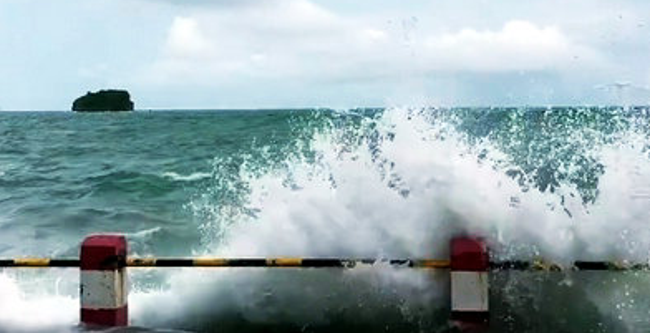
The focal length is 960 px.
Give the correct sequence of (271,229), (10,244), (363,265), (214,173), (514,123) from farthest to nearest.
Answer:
(514,123), (214,173), (10,244), (271,229), (363,265)

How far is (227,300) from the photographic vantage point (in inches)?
424

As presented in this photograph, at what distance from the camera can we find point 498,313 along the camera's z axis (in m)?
9.45

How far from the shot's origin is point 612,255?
9.54 metres

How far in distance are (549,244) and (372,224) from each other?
1890mm

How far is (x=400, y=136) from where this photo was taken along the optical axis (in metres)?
10.4

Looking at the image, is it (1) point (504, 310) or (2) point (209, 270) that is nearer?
(1) point (504, 310)

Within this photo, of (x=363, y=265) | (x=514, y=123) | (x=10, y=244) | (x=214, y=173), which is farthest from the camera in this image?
(x=514, y=123)

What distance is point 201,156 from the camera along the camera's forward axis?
135 feet

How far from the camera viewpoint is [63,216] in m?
21.8

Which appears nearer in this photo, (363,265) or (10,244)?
(363,265)

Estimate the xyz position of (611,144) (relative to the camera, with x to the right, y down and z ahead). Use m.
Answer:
(3.20, -0.24, 10.47)

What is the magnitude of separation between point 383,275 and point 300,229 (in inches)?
60.4

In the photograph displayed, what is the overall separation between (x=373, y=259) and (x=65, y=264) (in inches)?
115

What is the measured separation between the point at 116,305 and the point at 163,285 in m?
3.67

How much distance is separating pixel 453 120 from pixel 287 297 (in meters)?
2.71

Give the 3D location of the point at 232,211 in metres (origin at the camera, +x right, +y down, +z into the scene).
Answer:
(-1.93, 0.94, 20.41)

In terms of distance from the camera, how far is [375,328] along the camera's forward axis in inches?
378

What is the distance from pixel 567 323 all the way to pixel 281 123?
233ft

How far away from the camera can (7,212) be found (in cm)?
2261

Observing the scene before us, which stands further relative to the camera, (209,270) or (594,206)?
(209,270)

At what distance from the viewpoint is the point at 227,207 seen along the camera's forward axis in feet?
70.6

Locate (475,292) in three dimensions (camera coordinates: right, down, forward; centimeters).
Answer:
(139, 117, 881)
